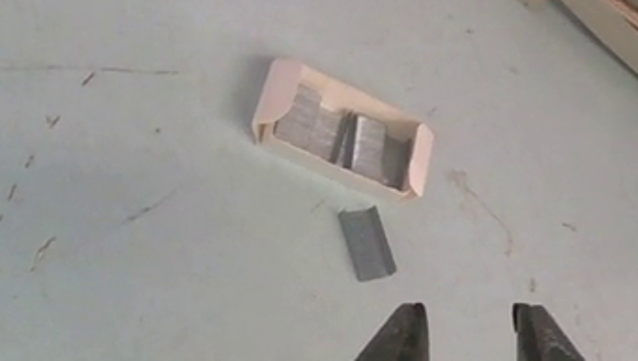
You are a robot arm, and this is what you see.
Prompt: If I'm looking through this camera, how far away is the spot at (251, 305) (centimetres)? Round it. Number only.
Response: 27

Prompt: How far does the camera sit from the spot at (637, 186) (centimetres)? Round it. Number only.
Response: 36

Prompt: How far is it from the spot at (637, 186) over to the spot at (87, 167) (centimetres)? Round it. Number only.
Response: 24

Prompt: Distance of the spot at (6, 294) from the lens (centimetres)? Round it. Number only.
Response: 24

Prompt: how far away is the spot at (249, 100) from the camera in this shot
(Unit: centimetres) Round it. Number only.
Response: 30

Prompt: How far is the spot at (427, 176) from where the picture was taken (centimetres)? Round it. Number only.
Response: 30

